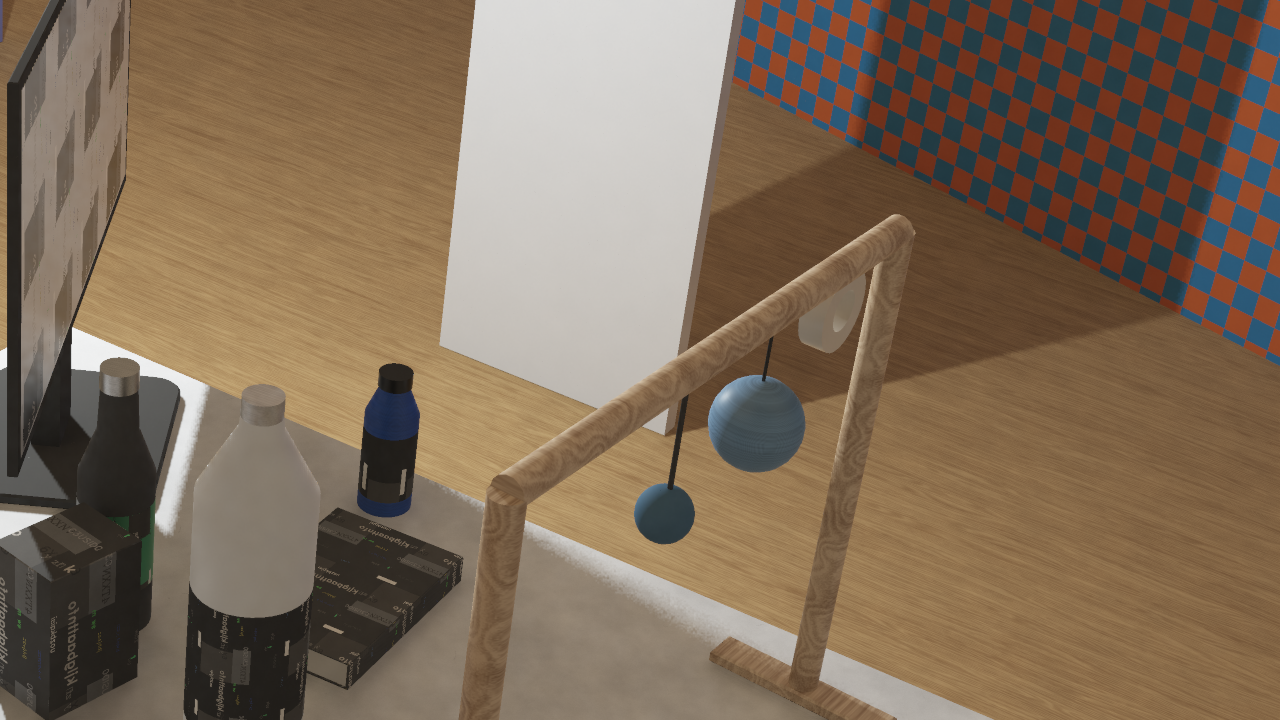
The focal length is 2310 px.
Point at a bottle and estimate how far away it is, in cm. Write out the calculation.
Pixel: (389, 444)
Endpoints: (382, 516), (396, 363)
Size in the image = √((396 − 382)² + (516 − 363)²) = 154 px
Actual size ≈ 14.0 cm
Distance = focal length × actual size / size in the image = 2310 × 14.0 / 154 = 210.0 cm
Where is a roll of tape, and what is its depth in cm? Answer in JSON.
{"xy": [833, 318], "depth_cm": 163.6}
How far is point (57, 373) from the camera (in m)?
2.00
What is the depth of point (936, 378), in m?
3.87
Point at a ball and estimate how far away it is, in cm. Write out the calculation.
Pixel: (756, 424)
Endpoints: (722, 389), (790, 458)
Size in the image = √((790 − 722)² + (458 − 389)²) = 97 px
Actual size ≈ 6.6 cm
Distance = focal length × actual size / size in the image = 2310 × 6.6 / 97 = 157.2 cm
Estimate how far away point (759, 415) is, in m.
1.55
